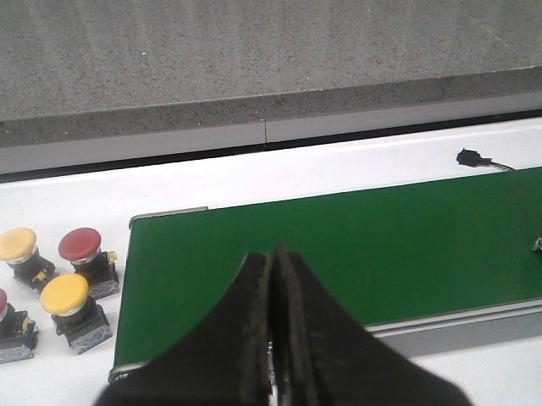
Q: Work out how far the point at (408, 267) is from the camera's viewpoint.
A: 36.7 cm
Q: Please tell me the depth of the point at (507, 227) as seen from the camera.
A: 39.3 cm
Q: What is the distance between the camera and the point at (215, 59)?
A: 60.9 cm
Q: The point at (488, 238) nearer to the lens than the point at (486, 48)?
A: yes
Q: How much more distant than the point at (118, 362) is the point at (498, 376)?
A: 4.8 cm
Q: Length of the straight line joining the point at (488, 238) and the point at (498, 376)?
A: 11.9 cm
